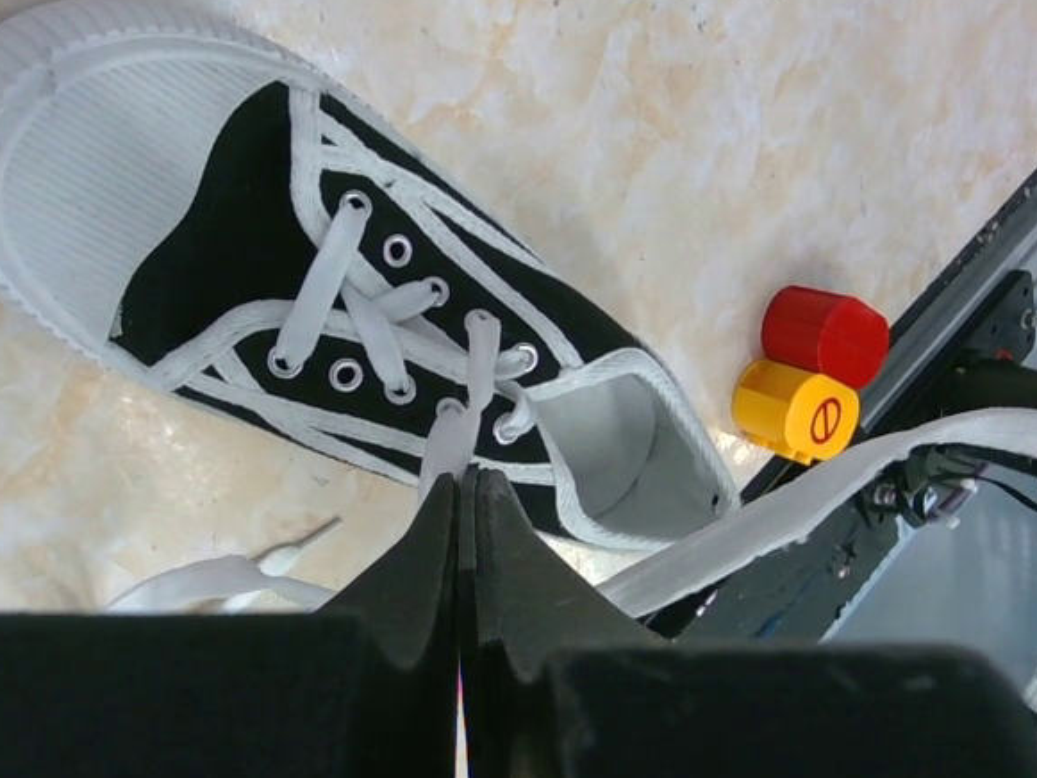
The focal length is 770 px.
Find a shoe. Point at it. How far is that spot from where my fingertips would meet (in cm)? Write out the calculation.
Where the fingertips would meet: pixel (473, 489), depth ≈ 14.9 cm
Shoe: pixel (179, 200), depth ≈ 17.7 cm
Ahead = object depth − fingertip depth = 17.7 − 14.9 = 2.8 cm
Right of the fingertips ≈ -6.8 cm
Down from the fingertips ≈ -6.3 cm
Distance = √(ahead² + right² + down²) = √(2.8² + (-6.8)² + (-6.3)²) = 9.7 cm
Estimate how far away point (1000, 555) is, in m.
0.631
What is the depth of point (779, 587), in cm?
44.8
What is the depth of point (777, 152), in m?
0.349
